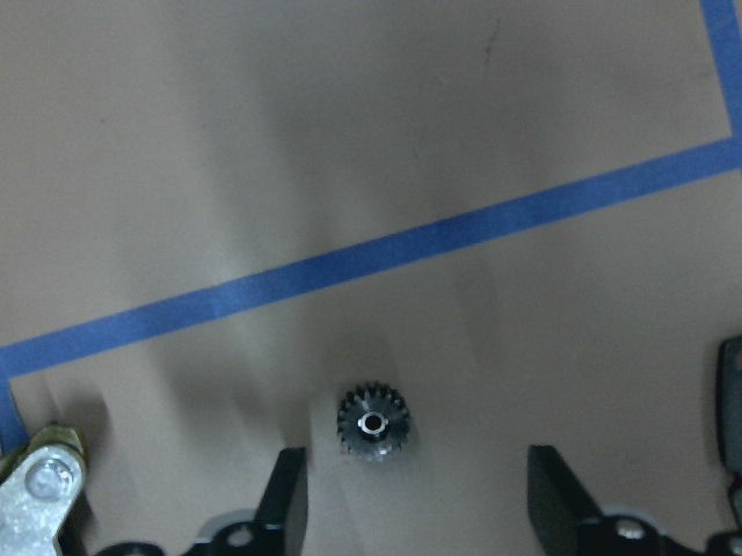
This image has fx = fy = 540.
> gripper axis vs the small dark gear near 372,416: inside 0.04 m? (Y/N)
Y
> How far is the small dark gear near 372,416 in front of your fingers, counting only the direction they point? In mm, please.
17
